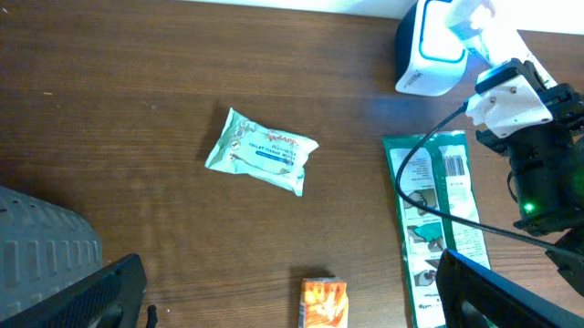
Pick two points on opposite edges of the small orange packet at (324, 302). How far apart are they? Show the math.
True span: about 5.8 cm
Edges: (300, 302), (348, 302)
Span in the image = 348 - 300 = 48 px
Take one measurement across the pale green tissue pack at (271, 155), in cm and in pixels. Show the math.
True span: about 11.2 cm
Edges: (220, 138), (303, 166)
Span in the image = sqrt((303 - 220)^2 + (166 - 138)^2) = 88 px
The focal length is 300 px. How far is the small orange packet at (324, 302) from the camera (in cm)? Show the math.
Depth = focal length * true span / span in the image = 300 * 5.8 / 48 = 36.2 cm
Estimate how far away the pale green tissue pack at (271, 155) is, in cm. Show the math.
Depth = focal length * true span / span in the image = 300 * 11.2 / 88 = 38.2 cm
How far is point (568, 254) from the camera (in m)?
0.275
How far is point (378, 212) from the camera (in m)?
0.422
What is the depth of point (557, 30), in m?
0.564
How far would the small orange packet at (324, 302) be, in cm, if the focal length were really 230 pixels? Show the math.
Depth = focal length * true span / span in the image = 230 * 5.8 / 48 = 27.8 cm
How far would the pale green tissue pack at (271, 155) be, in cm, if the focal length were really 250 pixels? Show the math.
Depth = focal length * true span / span in the image = 250 * 11.2 / 88 = 31.8 cm
